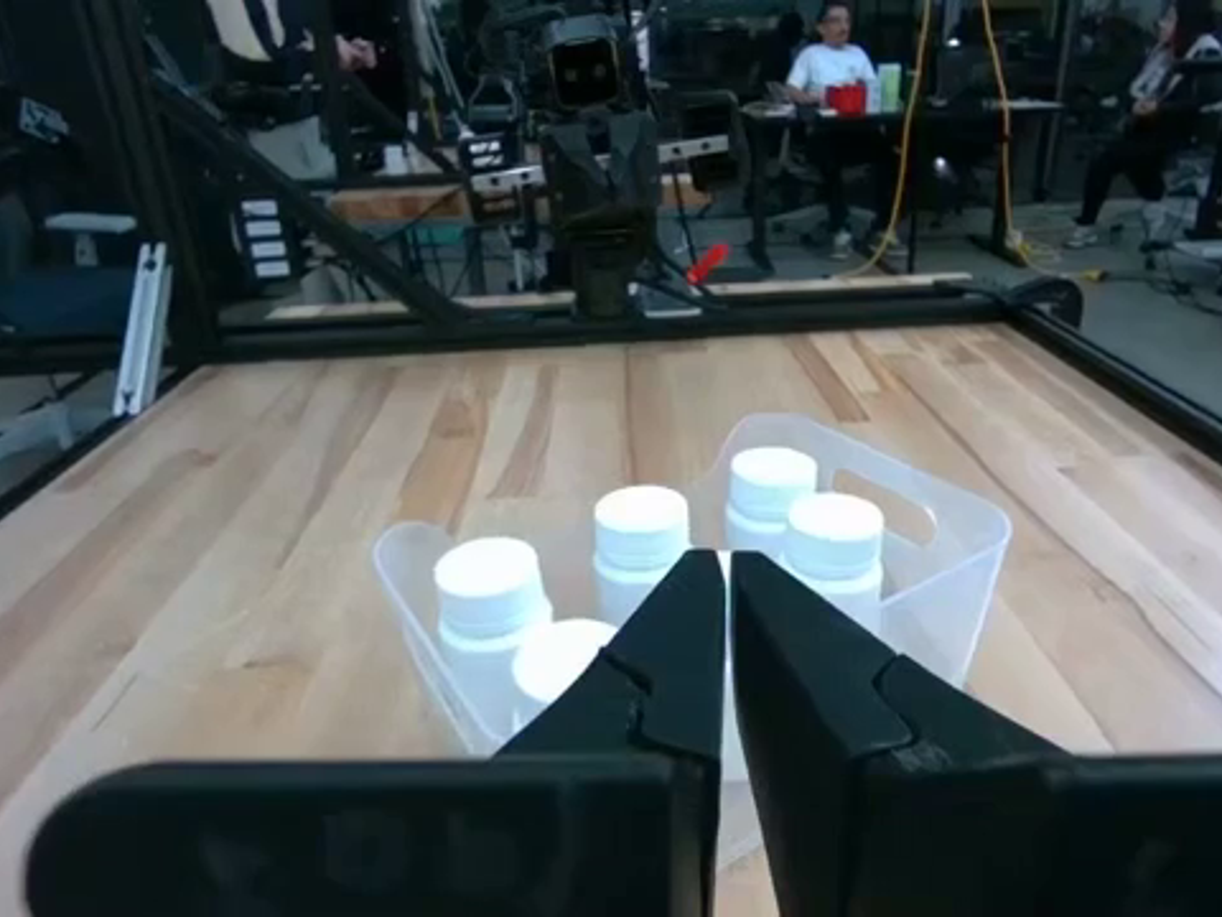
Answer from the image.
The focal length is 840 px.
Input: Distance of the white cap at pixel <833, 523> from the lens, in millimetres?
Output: about 300 millimetres
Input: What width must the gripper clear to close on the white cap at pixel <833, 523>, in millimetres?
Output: about 34 millimetres
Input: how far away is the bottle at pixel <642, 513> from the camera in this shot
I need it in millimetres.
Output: about 318 millimetres
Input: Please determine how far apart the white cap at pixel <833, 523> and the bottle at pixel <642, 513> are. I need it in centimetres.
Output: about 7.1 centimetres
